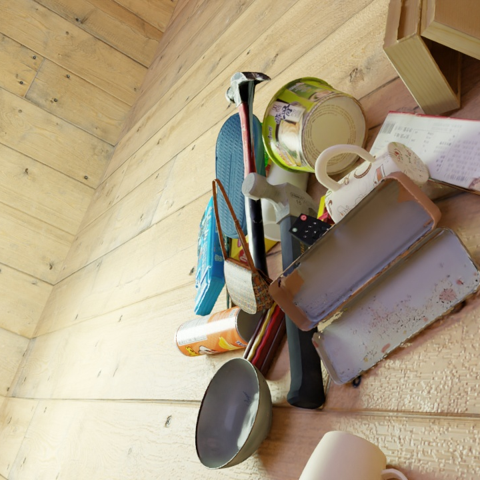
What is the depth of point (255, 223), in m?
0.891
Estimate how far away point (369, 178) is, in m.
0.651
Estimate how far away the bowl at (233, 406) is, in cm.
80.5
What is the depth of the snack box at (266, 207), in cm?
108.7
